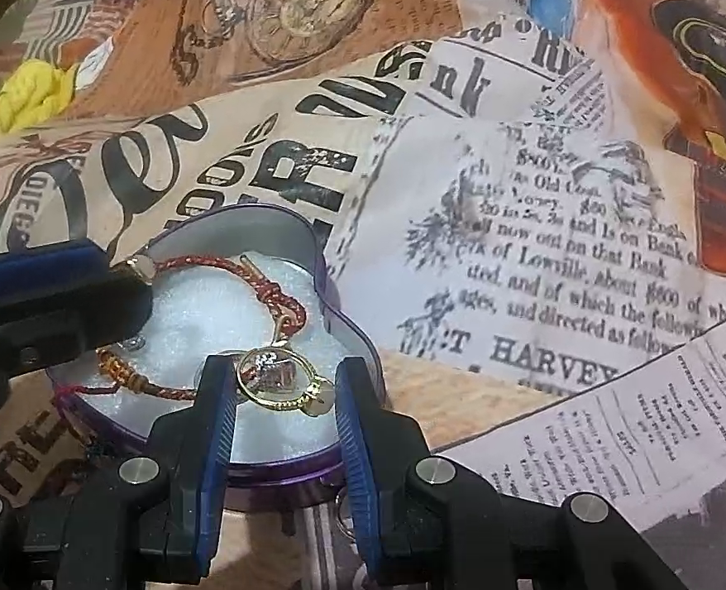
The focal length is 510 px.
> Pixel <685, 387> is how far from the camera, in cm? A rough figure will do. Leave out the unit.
16
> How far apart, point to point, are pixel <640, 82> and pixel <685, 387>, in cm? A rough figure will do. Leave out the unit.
32
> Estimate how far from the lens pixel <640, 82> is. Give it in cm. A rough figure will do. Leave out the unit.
37
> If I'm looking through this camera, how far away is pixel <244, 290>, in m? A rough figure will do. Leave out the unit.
0.17
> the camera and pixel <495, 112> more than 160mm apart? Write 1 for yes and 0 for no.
1
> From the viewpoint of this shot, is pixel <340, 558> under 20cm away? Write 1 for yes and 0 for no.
1
